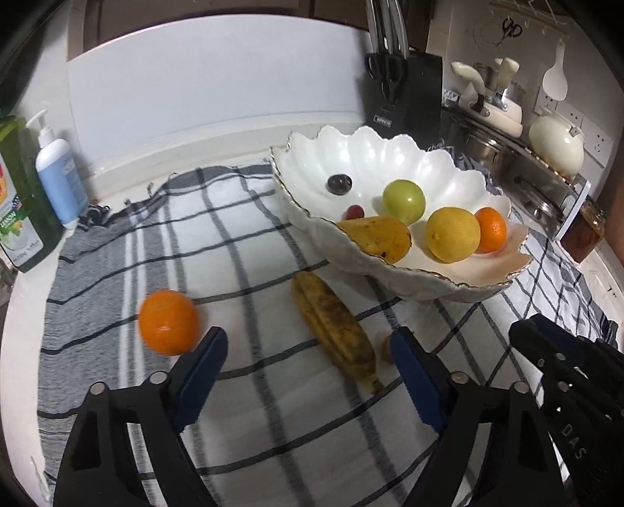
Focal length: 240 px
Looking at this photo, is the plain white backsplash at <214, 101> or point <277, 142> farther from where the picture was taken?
point <277, 142>
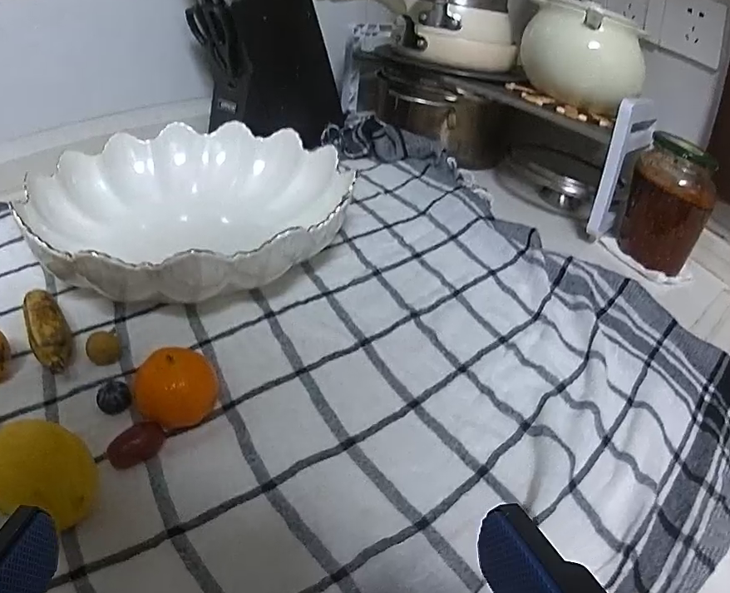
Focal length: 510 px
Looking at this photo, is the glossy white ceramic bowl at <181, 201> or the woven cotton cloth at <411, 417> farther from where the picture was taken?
the glossy white ceramic bowl
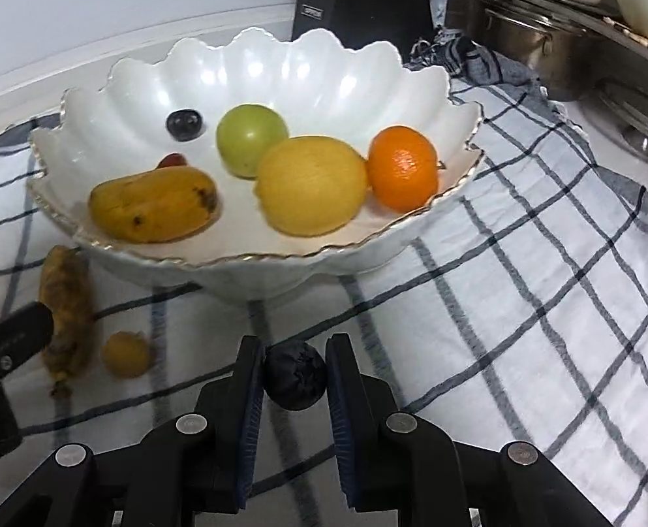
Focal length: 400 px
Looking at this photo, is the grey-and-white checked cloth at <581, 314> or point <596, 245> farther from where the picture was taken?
point <596, 245>
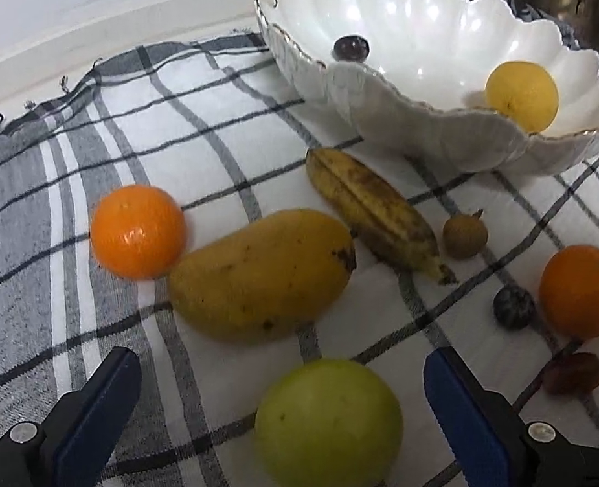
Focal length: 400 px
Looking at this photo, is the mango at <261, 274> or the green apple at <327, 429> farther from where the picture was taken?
the mango
